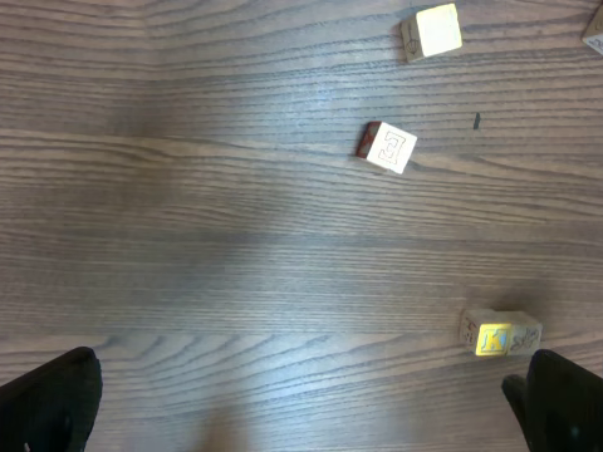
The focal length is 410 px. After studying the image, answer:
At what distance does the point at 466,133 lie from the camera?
33.5 cm

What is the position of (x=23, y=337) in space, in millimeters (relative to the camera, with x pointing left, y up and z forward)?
(224, -90, 329)

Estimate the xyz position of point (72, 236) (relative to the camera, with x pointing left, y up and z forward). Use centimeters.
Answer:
(17.6, -0.8, 31.5)

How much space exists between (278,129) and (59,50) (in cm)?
16.1

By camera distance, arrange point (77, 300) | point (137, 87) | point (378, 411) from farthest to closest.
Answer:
point (378, 411) → point (77, 300) → point (137, 87)

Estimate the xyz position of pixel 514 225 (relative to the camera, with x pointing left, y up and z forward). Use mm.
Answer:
(-191, 1, 361)

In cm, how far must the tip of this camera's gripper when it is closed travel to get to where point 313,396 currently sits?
30.8

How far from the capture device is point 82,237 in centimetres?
31.6

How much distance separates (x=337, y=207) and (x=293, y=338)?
122 millimetres

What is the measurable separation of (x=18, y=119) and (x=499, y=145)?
1.223 ft

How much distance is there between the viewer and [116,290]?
0.329 metres

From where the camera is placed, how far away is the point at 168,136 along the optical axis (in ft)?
1.004

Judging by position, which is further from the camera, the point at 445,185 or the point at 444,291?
the point at 444,291

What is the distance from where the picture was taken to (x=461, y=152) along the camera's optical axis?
1.112 feet

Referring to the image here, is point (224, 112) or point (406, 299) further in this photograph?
point (406, 299)

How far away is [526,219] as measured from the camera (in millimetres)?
361

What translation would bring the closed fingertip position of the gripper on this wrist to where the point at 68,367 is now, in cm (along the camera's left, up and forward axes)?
(4.7, 0.5, -1.3)

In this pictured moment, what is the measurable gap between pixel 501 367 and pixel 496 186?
7.17 inches

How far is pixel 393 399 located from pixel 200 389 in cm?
18.2

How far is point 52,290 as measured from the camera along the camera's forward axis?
323 mm

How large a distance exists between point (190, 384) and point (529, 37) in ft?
1.335

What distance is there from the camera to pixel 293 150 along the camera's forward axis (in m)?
0.321

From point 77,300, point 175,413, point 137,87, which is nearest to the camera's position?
point 137,87

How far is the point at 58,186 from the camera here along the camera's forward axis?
11.99 inches

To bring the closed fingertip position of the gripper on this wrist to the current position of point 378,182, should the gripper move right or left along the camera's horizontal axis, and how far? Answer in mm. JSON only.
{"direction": "right", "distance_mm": 63}

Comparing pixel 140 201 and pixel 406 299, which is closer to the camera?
pixel 140 201

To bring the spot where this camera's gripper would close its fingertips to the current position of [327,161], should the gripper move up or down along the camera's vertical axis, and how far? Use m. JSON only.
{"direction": "up", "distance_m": 0.086}
